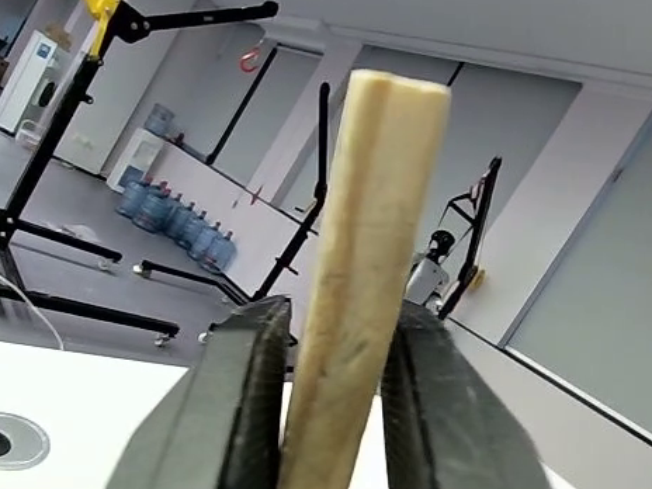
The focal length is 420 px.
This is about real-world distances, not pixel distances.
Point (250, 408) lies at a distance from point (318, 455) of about 2.1 centimetres.
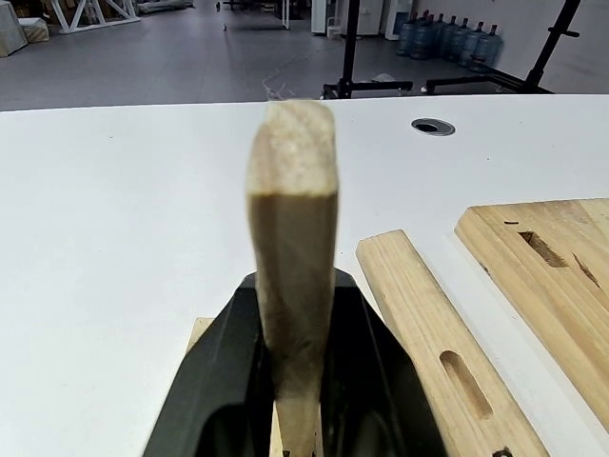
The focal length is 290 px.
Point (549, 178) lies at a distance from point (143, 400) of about 37.3 centimetres.
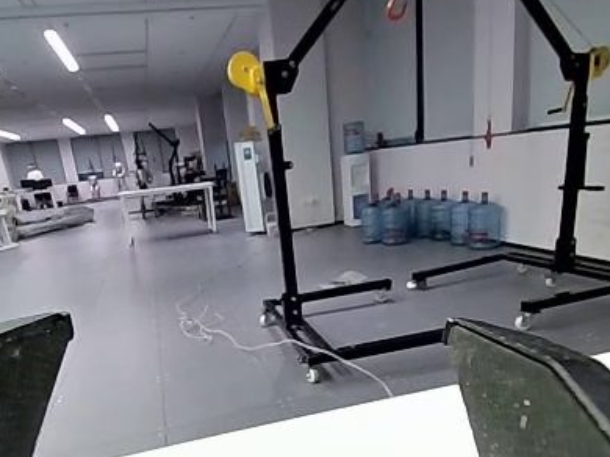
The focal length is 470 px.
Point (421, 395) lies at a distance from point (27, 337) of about 43.2 centimetres.
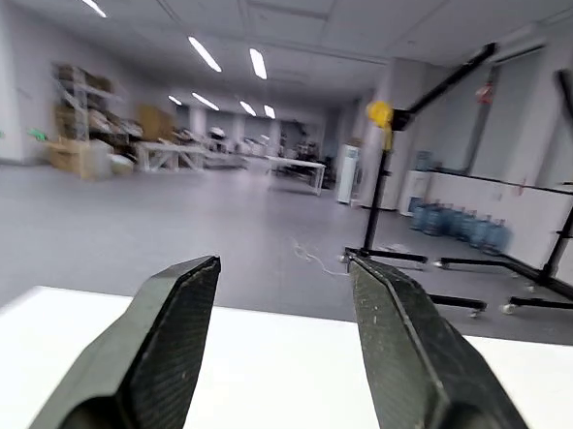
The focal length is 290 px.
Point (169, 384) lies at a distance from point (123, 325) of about 1.6 centimetres.
